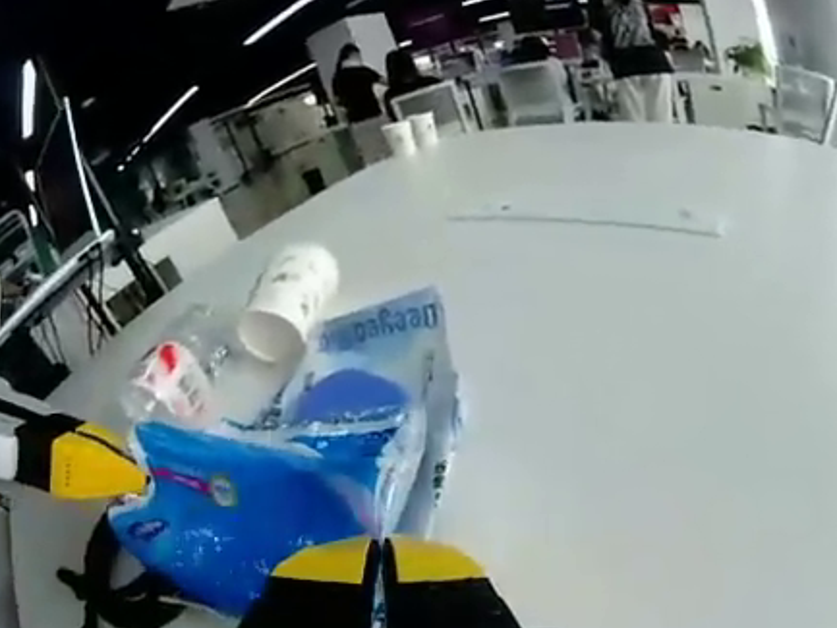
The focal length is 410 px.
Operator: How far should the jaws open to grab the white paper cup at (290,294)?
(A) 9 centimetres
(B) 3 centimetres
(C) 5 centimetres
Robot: (C)
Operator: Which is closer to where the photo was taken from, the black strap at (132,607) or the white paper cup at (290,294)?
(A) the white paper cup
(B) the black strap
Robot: (B)
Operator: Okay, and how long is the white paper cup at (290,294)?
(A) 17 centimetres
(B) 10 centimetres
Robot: (B)
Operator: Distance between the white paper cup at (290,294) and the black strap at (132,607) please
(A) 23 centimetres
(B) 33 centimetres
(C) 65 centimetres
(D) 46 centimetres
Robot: (A)
